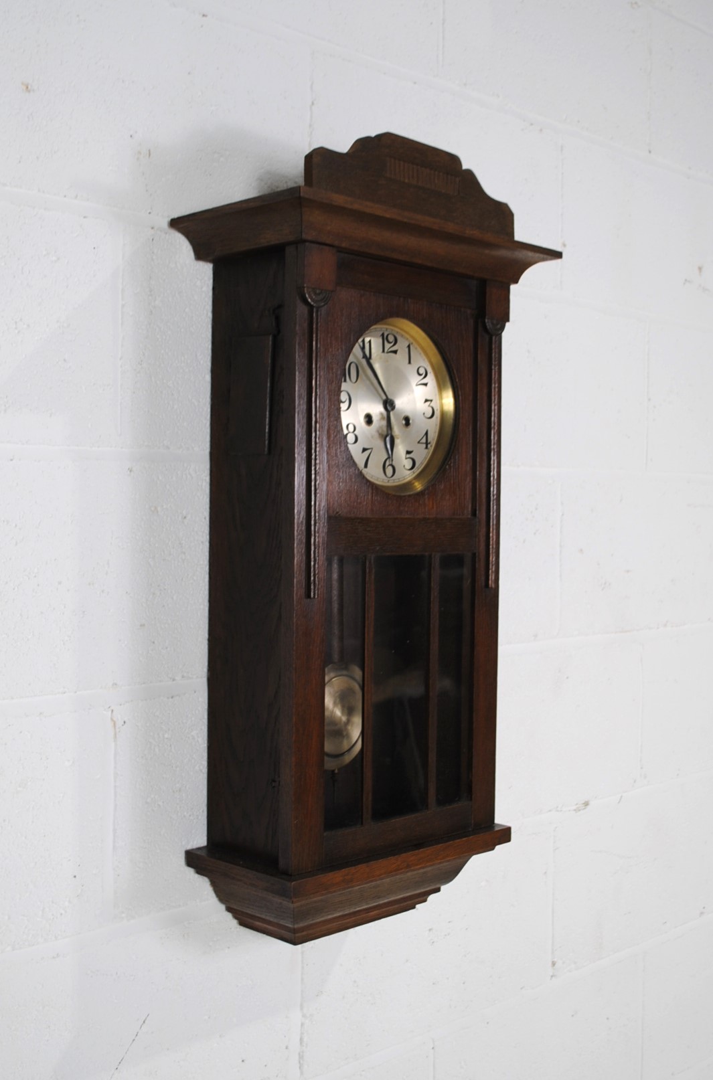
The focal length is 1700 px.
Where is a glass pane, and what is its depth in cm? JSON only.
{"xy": [343, 693], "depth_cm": 164.2}
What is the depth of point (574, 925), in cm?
210.5
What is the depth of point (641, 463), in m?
2.187
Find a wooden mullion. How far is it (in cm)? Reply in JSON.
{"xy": [369, 693], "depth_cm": 164.9}
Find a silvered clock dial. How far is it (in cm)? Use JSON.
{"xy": [398, 407], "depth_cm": 167.1}
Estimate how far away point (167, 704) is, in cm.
166.7
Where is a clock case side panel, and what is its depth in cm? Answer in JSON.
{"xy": [246, 554], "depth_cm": 163.1}
